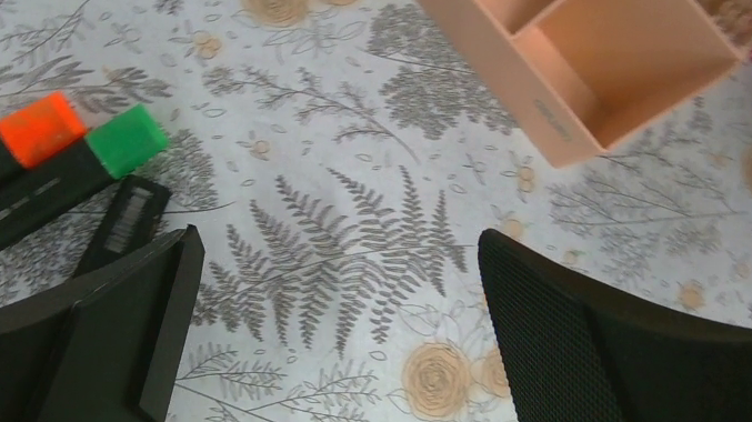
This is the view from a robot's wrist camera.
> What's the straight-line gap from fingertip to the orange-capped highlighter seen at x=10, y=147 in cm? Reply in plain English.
The distance separating the orange-capped highlighter from the fingertips is 17.5 centimetres.
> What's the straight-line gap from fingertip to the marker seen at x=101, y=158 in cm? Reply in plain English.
The distance separating the marker seen at x=101, y=158 from the fingertips is 14.4 centimetres.
